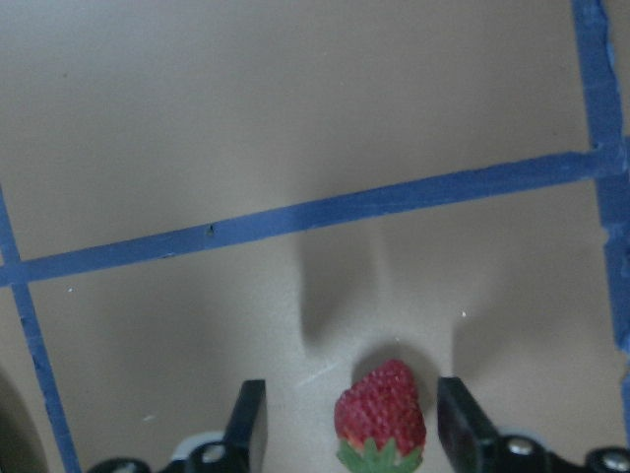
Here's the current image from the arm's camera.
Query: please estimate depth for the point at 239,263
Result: 17.6 cm
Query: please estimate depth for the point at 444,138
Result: 15.0 cm
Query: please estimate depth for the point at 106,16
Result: 17.2 cm
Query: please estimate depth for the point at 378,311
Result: 16.5 cm
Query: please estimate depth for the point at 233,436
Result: 11.9 cm
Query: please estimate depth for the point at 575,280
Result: 14.8 cm
